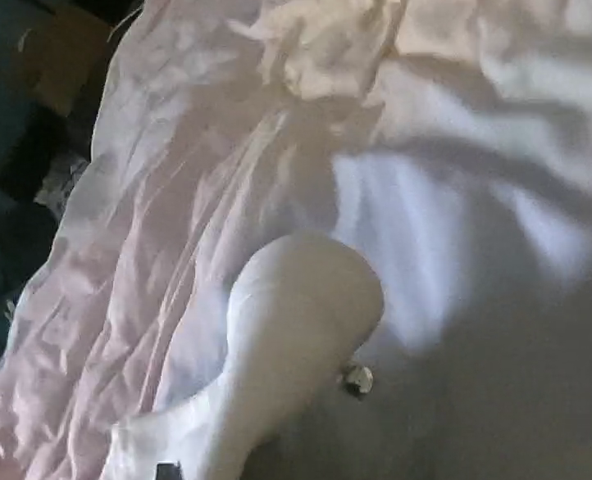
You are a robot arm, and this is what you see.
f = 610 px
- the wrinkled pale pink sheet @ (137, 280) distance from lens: 39.1 cm
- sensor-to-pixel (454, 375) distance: 19.5 cm
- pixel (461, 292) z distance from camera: 21.0 cm
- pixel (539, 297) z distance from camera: 18.5 cm
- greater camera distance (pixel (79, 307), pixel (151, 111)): Pixel (151, 111)
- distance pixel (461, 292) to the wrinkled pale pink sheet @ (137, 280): 24.2 cm
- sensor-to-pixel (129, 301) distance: 38.9 cm
